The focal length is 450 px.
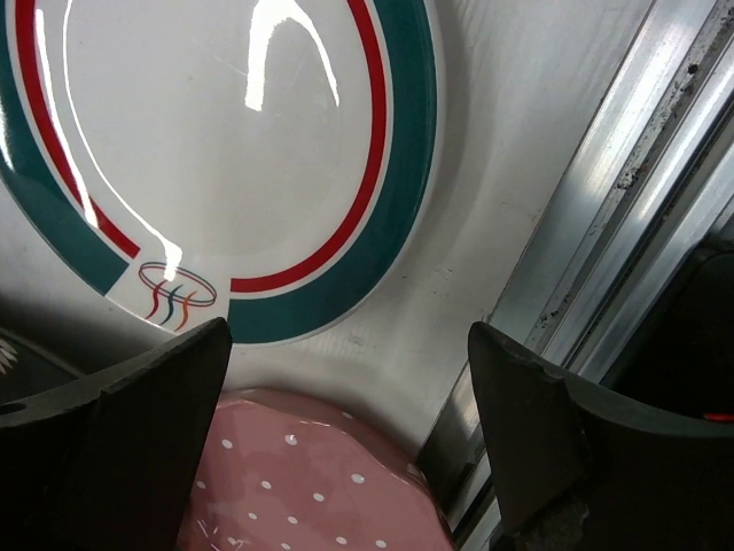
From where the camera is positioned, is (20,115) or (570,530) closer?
(570,530)

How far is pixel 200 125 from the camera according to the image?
183 mm

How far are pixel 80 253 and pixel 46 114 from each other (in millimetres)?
61

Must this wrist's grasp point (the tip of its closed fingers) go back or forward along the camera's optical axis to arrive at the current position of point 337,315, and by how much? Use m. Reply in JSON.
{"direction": "forward", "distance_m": 0.029}

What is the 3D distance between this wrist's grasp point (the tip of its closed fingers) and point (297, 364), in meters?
0.09

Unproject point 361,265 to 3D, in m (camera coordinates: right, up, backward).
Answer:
(-0.002, 0.006, -0.171)

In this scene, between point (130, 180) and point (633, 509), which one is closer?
point (633, 509)

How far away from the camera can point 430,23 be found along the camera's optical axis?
0.15 metres

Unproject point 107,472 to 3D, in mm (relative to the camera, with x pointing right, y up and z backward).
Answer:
(-46, -34, -79)

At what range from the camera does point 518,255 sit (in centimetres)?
17.2

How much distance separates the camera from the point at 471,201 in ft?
0.55

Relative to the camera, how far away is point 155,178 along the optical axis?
0.651 ft

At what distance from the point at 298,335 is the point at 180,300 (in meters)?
0.06

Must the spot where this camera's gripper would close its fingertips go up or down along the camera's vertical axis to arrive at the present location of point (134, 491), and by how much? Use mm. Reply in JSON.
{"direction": "down", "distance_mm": 25}

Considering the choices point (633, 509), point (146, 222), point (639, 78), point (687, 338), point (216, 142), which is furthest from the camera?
point (146, 222)

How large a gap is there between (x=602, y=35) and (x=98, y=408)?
16.3 centimetres

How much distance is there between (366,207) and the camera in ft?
0.55

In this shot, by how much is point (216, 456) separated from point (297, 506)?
0.06 meters

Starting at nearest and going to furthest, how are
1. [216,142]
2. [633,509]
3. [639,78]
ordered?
[633,509], [639,78], [216,142]

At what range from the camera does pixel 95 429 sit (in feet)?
0.25

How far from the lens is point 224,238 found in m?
0.20

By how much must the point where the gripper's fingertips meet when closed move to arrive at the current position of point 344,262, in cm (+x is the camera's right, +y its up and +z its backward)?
(-0.3, 2.4, -2.8)

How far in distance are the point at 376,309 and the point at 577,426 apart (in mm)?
128

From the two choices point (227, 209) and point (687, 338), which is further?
point (227, 209)

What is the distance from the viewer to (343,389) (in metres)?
0.23

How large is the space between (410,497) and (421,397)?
5.3 centimetres

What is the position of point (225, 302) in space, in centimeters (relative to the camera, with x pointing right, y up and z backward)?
(-6.5, -0.9, -20.5)
